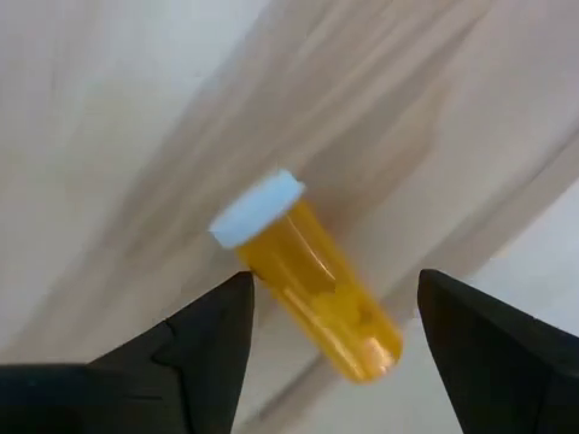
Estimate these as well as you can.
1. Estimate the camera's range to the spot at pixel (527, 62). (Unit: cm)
11.5 centimeters, roughly.
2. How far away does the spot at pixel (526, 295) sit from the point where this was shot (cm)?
It's 13.0 centimeters away.
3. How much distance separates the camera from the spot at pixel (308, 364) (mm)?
134 millimeters or so.
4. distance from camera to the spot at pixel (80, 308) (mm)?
Maybe 128 millimeters.
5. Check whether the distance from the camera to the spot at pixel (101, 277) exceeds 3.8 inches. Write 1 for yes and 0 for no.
1
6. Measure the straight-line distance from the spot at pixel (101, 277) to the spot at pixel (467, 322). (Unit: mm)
Estimated: 108 millimeters.
